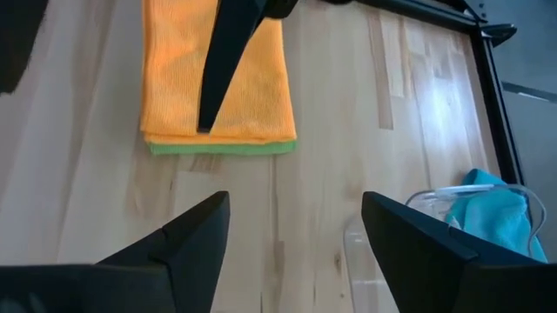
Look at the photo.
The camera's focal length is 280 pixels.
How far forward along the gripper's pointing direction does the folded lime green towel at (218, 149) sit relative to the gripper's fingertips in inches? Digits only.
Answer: 6.8
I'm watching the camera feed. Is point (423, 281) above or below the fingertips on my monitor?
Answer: below
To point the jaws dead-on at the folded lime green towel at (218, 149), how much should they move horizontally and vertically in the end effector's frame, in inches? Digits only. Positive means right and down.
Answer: [-2.8, 1.4]
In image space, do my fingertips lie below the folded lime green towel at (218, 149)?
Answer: yes
